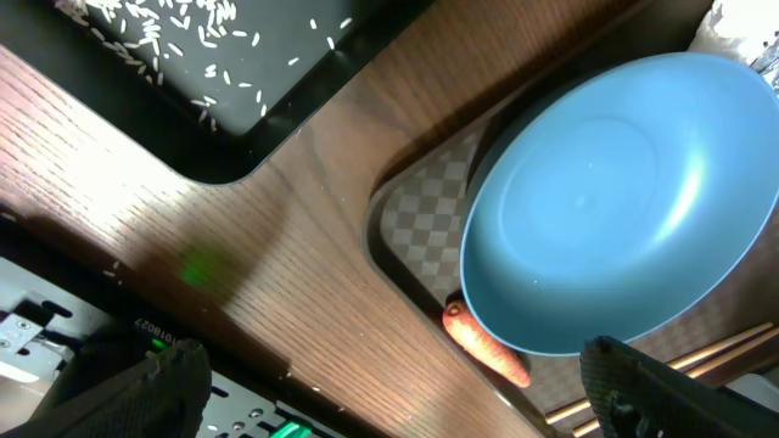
<question>I want a half-size crop that excludes the part of the small pale blue bowl at [628, 187]. Which half do I discard, right or left?</question>
<answer>right</answer>
<question>Assuming x increases rightward, does the small pale blue bowl at [628, 187] have a smaller x-coordinate than the image's centre pixel?</question>
<answer>no</answer>
<question>Would lifting the black tray at [214, 158] straight up in the picture leave it on the right side of the image?</question>
<answer>no</answer>
